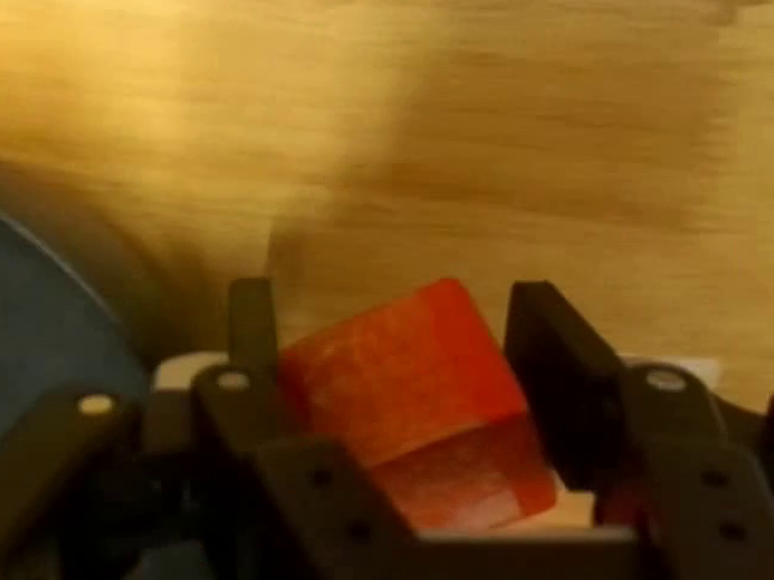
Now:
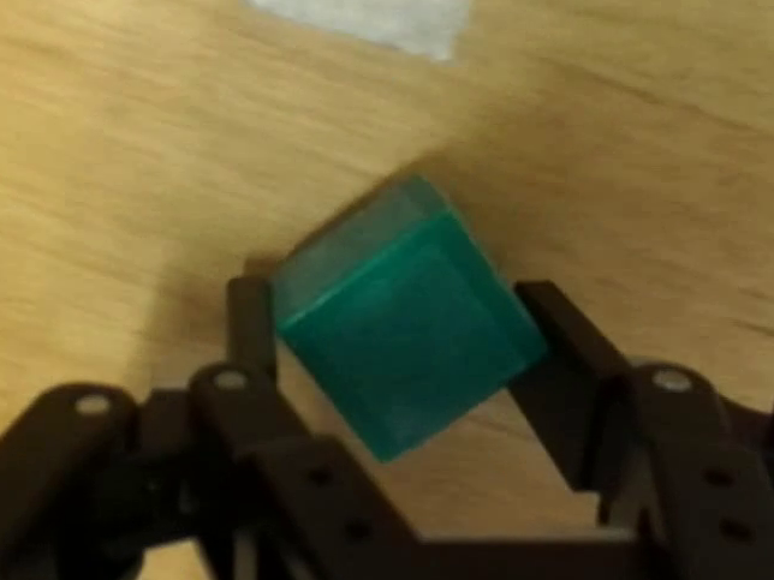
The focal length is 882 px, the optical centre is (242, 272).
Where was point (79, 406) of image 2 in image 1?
on the gripper
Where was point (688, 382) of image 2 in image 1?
on the gripper
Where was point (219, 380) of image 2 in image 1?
on the gripper
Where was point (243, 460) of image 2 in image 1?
on the gripper
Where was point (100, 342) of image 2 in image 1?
out of view
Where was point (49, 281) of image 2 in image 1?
out of view
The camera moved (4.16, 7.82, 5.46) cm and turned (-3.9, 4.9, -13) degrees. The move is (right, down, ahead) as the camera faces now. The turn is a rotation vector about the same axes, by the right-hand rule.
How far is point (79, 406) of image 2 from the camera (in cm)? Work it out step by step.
Match in image 1: it moves with the camera, so can't triangulate
Estimated depth ~ 11.5 cm
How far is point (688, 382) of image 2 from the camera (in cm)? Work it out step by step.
Match in image 1: it moves with the camera, so can't triangulate
Estimated depth ~ 12.6 cm
